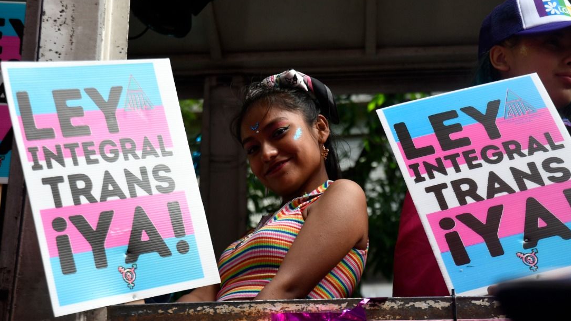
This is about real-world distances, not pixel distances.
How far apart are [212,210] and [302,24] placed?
3.25ft

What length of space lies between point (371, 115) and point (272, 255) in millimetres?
4136

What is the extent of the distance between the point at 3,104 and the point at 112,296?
1316 millimetres

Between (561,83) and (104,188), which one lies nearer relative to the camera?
(104,188)

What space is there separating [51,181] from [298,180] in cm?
102

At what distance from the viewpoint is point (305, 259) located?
7.19ft

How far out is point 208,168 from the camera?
3.95m

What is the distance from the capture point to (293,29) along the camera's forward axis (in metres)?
3.92

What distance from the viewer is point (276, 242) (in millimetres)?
2390

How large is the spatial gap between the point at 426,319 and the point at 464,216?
0.99ft

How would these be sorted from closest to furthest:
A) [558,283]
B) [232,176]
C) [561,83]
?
1. [558,283]
2. [561,83]
3. [232,176]

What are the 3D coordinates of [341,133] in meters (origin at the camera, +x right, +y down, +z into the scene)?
(0.44, -0.21, 6.29)

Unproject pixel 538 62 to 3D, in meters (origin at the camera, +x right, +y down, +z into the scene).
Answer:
(0.85, -0.33, 2.72)

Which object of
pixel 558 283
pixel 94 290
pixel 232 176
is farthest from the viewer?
pixel 232 176

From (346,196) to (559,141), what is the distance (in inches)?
24.4

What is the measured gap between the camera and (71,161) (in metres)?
1.93

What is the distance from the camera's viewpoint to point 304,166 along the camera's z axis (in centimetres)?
273

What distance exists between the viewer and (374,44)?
3.90 metres

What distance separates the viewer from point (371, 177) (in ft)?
22.7

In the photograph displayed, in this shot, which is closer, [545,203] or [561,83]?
[545,203]

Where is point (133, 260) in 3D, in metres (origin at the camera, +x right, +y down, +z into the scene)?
(-0.35, 0.23, 1.87)

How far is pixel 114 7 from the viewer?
220cm

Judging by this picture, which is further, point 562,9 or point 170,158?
point 562,9
